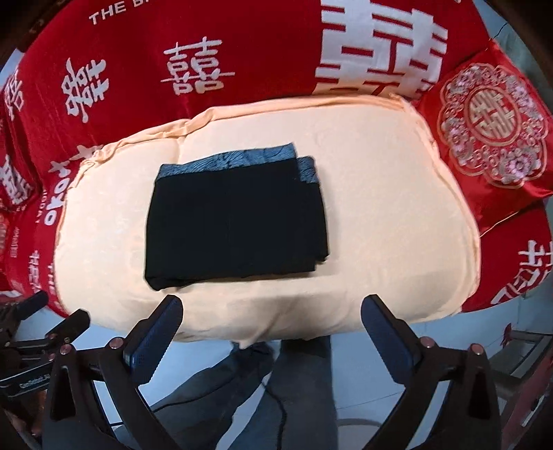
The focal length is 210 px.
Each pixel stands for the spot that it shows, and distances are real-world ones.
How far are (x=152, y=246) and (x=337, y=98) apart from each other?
537 mm

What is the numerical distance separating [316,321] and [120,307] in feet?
1.47

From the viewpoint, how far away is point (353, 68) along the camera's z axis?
35.6 cm

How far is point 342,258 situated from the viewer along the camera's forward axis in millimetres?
366

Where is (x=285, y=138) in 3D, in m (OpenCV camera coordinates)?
(0.028, -0.213, 0.437)

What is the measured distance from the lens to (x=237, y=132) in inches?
18.12

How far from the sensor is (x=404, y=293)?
348 millimetres

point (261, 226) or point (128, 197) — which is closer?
point (261, 226)

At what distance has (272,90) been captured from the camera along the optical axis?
0.44m

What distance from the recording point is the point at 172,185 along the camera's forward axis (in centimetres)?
34.0

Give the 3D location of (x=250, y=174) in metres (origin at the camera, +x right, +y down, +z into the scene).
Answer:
(-0.036, -0.097, 0.330)

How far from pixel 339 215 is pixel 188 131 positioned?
0.44m

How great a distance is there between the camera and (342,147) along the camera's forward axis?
0.42 meters

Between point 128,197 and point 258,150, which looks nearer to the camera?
point 258,150

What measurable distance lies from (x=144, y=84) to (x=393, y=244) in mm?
683

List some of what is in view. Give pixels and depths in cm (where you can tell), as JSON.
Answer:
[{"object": "red cover", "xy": [242, 52]}, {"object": "folded black pants", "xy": [234, 222], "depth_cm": 32.7}]

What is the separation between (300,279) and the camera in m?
0.37
